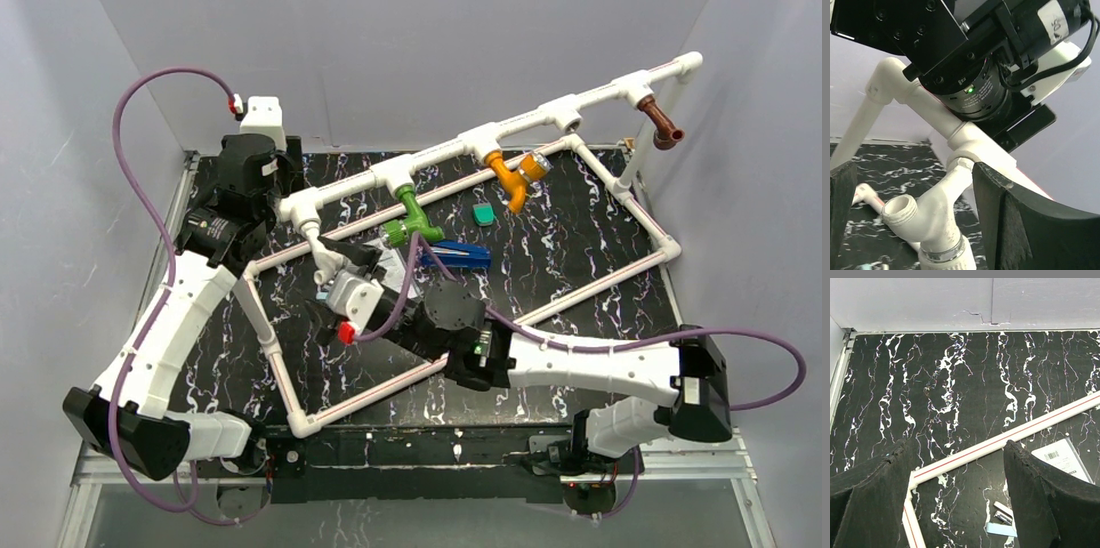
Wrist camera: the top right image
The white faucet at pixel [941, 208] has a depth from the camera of 6.0 in.
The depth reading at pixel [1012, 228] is 3.3 in.
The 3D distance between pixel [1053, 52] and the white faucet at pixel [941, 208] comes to 7.2 in.
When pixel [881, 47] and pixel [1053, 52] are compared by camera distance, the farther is pixel [1053, 52].
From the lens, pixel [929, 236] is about 5.6 in away.
